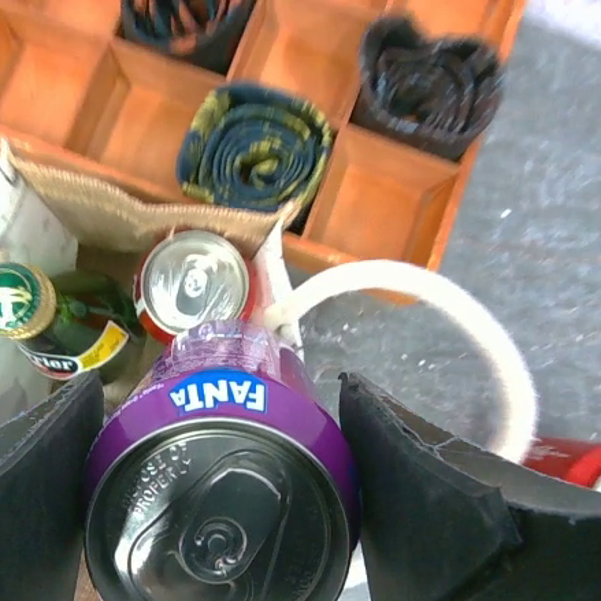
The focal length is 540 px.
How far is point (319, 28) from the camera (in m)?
0.39
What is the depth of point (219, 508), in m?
0.10
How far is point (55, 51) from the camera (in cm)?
38.4
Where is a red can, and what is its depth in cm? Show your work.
Location: (193, 279)
Edges: (134, 299), (251, 264)
Span in the image = √((251 − 134)² + (299 − 264)²) = 122 px
True span ≈ 6.2 cm
Distance = focal length × true span ÷ span in the image = 540 × 6.2 ÷ 122 = 27.4 cm
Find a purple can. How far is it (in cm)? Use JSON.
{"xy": [223, 492], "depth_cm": 10.4}
